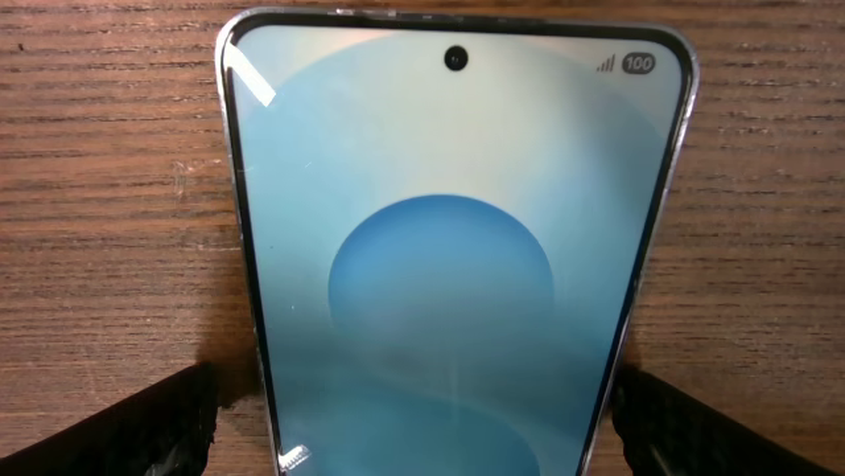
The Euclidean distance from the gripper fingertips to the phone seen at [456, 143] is 5.6 cm.
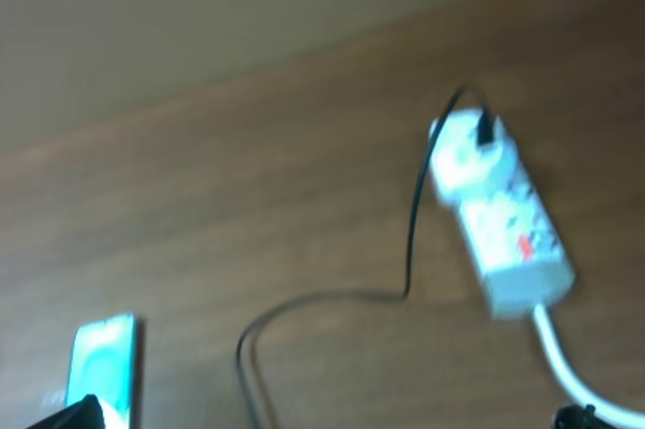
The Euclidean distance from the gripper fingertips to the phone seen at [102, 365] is 40.7 cm.
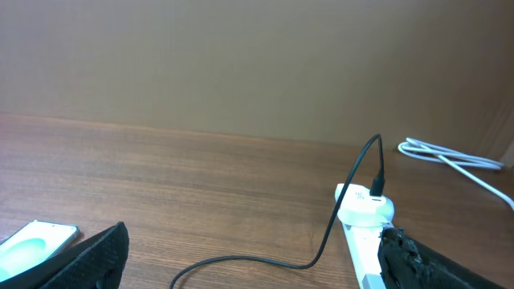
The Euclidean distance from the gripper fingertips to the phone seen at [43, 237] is 34.2 cm.
